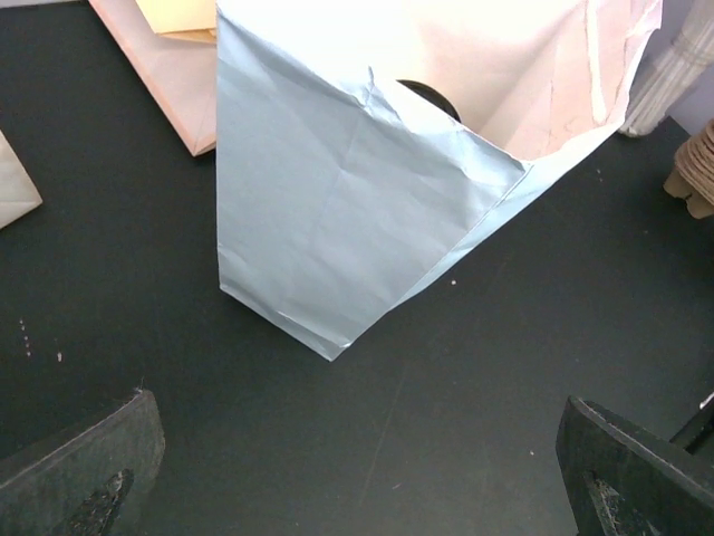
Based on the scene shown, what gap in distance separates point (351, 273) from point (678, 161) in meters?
0.515

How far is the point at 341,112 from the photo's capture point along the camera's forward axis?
0.485 feet

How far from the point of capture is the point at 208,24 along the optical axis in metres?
0.406

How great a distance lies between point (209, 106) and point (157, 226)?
0.135 m

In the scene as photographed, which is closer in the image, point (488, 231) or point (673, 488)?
point (673, 488)

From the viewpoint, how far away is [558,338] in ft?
1.387

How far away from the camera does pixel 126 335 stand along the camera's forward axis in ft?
1.102

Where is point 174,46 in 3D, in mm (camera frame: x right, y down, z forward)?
(-192, -235, 452)

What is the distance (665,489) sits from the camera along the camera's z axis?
0.063 m

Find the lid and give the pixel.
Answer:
(433, 98)

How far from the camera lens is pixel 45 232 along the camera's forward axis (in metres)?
0.360

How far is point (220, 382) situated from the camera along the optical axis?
0.335 m

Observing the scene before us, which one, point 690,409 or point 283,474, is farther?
point 690,409

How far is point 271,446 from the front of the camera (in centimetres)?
32.3

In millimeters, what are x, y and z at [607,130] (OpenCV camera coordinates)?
(89, -50, 155)

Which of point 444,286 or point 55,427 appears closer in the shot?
point 55,427

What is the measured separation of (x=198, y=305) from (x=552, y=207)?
0.400m

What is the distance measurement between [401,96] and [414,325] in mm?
284
